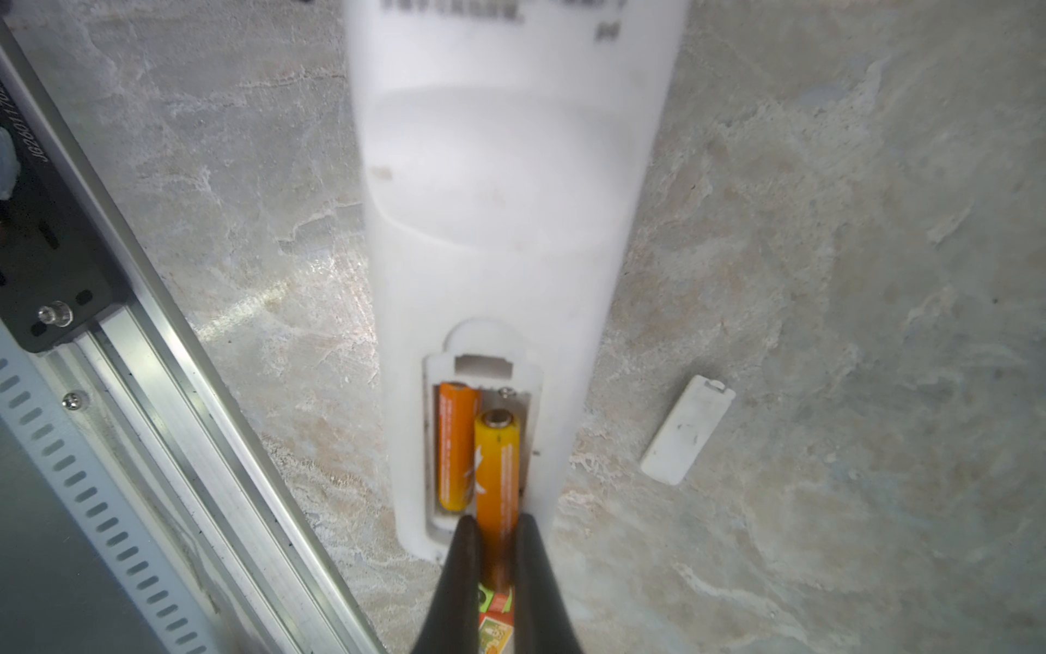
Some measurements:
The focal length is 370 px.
Which side of centre, right or left, is the only one the white bay cover seen at (688,431) is present in?
[A] right [B] left
A
If x were measured rightward from the left edge, which of the white bay cover seen at (688,431) and the image centre would have the higher x, the centre or the object?
[A] the object [B] the centre
A
